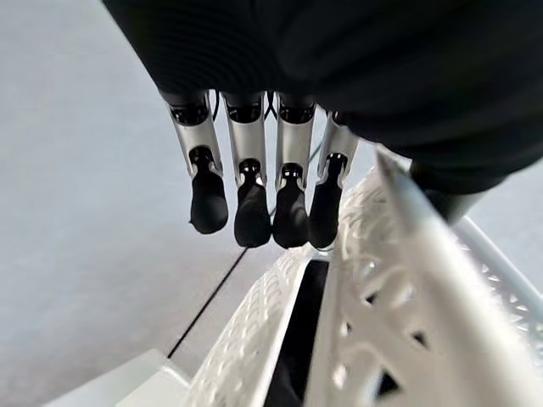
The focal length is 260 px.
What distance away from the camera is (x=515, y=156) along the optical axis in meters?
0.080

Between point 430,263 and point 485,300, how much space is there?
0.059 ft

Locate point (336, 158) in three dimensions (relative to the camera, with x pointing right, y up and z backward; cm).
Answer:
(3.0, 3.1, -13.4)

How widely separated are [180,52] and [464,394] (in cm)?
10.7

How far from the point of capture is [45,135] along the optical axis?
0.494 m

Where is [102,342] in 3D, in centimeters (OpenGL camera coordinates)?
(-26.9, -18.8, -41.0)

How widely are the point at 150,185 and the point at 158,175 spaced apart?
0.023 metres

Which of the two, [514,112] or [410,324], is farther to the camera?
[410,324]

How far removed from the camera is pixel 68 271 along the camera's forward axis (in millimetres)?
434

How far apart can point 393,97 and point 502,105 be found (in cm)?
2.5

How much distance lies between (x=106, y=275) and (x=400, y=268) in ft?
1.545

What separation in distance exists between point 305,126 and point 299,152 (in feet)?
0.053

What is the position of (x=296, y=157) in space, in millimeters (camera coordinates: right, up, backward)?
(10, 32, -135)

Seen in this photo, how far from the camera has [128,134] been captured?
50.7 cm

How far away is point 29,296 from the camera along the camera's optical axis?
0.420 metres

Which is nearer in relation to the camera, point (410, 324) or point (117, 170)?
point (410, 324)

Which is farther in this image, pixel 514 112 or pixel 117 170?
pixel 117 170

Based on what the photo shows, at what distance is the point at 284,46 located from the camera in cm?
6.1

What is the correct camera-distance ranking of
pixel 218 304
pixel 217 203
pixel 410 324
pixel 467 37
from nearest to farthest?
pixel 467 37 → pixel 410 324 → pixel 217 203 → pixel 218 304

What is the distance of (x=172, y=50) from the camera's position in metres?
0.062

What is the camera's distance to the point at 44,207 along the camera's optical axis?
0.459 m

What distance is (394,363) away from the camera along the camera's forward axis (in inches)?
3.49

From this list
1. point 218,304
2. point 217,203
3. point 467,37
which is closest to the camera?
point 467,37
